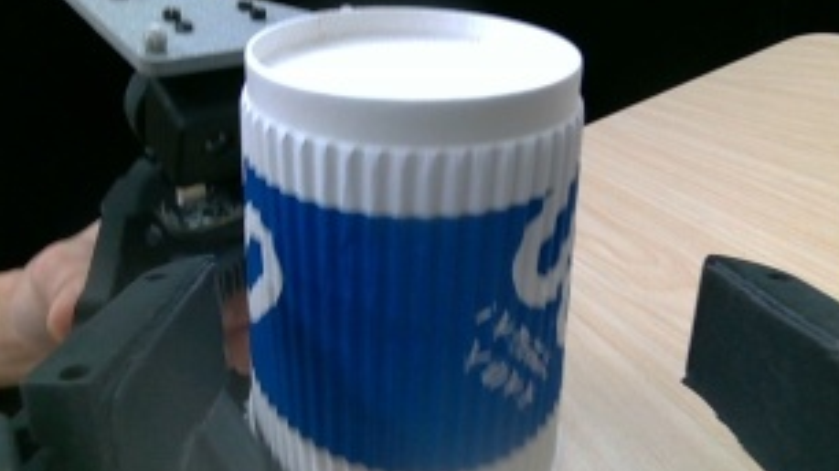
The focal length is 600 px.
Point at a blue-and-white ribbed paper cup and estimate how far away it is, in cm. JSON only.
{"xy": [412, 116], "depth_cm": 6.8}
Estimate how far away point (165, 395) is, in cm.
9.0
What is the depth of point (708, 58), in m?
1.305
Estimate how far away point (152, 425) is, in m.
0.085
